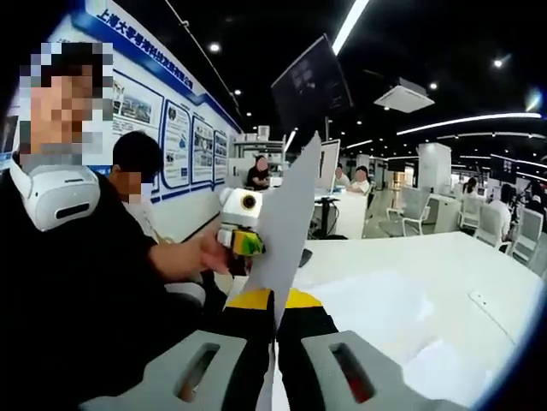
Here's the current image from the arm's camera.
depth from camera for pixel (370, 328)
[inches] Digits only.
8.6
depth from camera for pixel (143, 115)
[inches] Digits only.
47.8
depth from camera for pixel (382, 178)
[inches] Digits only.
183.0
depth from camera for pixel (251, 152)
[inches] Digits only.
220.9
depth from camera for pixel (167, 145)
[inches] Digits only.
69.1
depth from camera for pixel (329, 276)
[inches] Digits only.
15.6
